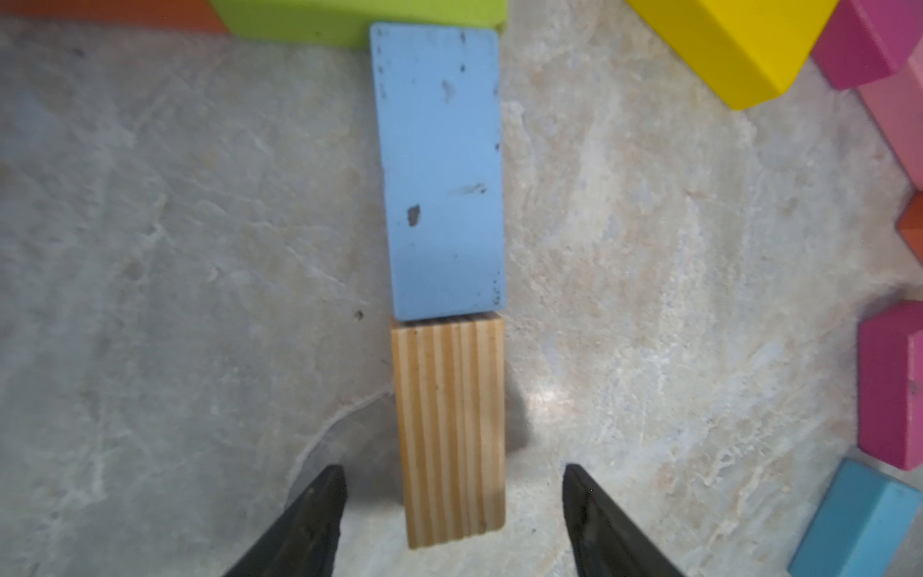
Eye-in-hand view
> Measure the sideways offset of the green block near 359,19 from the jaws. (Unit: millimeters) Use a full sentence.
For the fingers to line up with the green block near 359,19, the hand should shift 20 millimeters left.
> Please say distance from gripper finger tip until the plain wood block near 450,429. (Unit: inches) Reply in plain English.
Straight-line range from the fingertips to the plain wood block near 450,429: 0.8 inches.
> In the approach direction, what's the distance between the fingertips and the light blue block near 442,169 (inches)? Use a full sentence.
Along the gripper's pointing direction, the light blue block near 442,169 lies ahead of the fingertips by 0.6 inches.
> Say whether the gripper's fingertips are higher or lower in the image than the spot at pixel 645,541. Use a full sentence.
In the image, the gripper's fingertips appear higher than the spot at pixel 645,541.
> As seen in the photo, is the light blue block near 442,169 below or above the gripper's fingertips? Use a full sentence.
The light blue block near 442,169 appears above the gripper's fingertips in the photo.
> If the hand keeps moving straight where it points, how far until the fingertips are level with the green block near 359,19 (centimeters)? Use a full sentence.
The approach-axis offset between the TCP and the green block near 359,19 is 2.1 centimeters.
